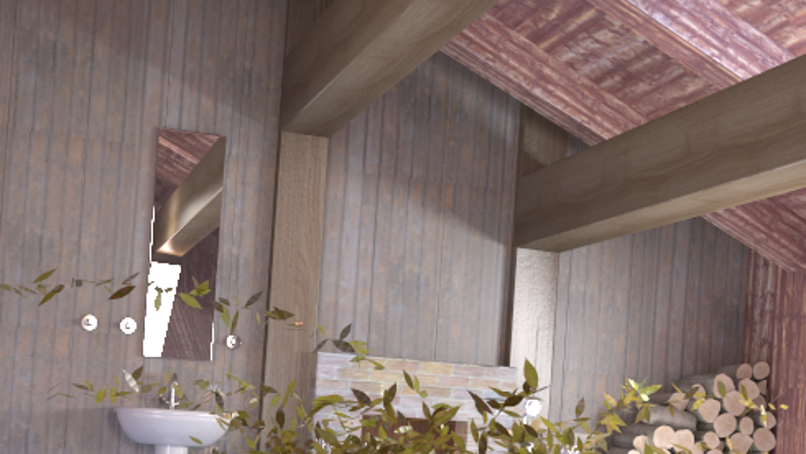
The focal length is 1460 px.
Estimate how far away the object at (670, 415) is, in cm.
821.3
